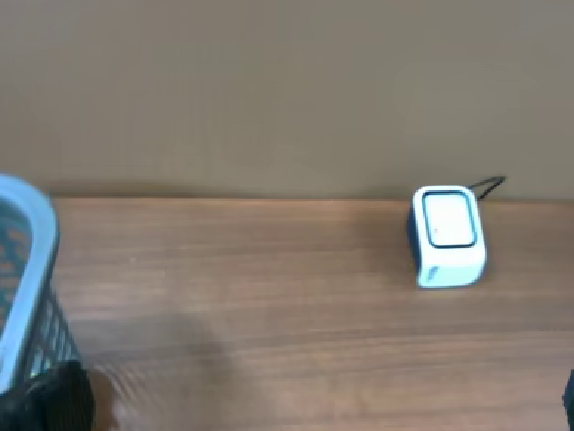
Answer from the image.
Please report the distance between the lens and the spot at pixel (396, 126).
(1) 643mm (2) 1960mm (3) 3423mm (4) 1122mm
(1) 643mm
What's the spatial distance between the spot at pixel (433, 143) and the spot at pixel (189, 253)?
(1) 1207mm (2) 674mm (3) 377mm (4) 2161mm
(3) 377mm
the depth at the spot at pixel (433, 143)?
(1) 669mm (2) 972mm
(1) 669mm
How far away does the spot at pixel (189, 253) sit from the point where this was shot?
(1) 383mm (2) 683mm
(2) 683mm
Work out how far the spot at pixel (434, 313) is from the camera's viewpoint.
(1) 187mm (2) 342mm (3) 625mm (4) 1141mm
(3) 625mm
I need to know if the spot at pixel (312, 143) is closer than 300mm to the camera.
(1) Yes (2) No
(2) No
The spot at pixel (443, 3) from the spot at pixel (317, 157), distance?
(1) 266mm (2) 188mm (3) 95mm (4) 134mm
(1) 266mm
